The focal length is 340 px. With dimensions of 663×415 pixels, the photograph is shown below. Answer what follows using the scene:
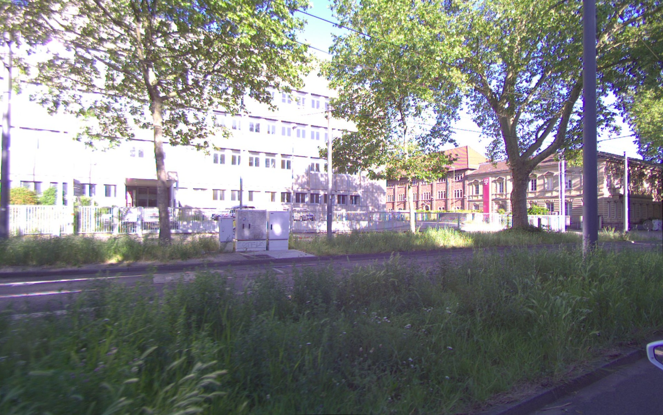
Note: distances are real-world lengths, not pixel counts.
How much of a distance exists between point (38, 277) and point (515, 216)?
2330cm

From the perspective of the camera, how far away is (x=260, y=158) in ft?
156

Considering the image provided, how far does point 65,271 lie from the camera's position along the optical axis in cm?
841

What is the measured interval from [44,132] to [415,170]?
129ft

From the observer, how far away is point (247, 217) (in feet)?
42.1

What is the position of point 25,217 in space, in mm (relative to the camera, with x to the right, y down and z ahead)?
(-23154, 561, 25524)

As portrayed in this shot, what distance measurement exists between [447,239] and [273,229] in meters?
8.35

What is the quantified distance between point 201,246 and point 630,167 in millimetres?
70054

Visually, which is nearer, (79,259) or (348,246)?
(79,259)

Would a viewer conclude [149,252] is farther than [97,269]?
Yes

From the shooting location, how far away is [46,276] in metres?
7.74

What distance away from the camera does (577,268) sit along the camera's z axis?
17.3ft

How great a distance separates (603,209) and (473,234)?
47.5m

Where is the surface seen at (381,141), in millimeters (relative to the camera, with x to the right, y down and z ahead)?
(2474, -3433, 17877)

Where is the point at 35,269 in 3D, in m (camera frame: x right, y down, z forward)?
(-7.30, 1.40, 8.32)

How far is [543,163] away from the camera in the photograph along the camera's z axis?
5740 centimetres

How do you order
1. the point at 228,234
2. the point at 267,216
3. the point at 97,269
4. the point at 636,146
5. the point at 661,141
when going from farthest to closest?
1. the point at 636,146
2. the point at 661,141
3. the point at 267,216
4. the point at 228,234
5. the point at 97,269

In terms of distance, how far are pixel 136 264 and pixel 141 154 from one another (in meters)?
36.7

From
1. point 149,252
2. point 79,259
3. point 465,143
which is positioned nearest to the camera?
point 79,259

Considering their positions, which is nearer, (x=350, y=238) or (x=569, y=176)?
(x=350, y=238)

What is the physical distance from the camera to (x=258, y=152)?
47561 millimetres

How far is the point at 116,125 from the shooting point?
45.2 ft

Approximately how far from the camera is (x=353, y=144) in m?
18.6
